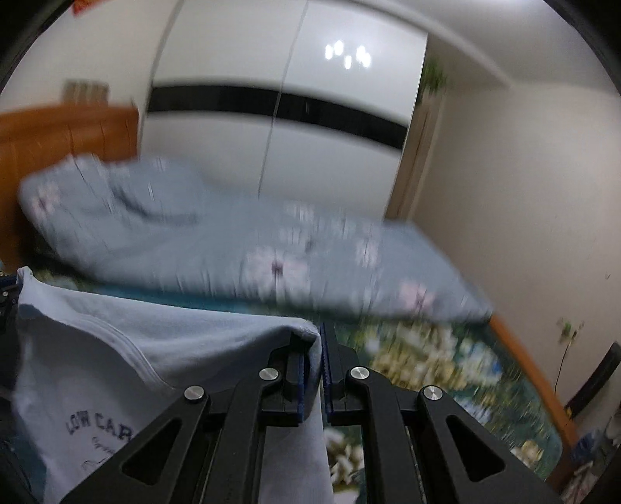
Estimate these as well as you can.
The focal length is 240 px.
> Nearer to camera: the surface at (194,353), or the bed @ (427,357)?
surface at (194,353)
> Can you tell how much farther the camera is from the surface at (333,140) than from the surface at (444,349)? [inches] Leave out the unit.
38.9
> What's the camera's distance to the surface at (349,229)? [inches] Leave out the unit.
47.9
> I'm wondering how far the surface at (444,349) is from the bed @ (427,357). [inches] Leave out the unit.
3.5
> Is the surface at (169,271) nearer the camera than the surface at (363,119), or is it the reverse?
surface at (169,271)
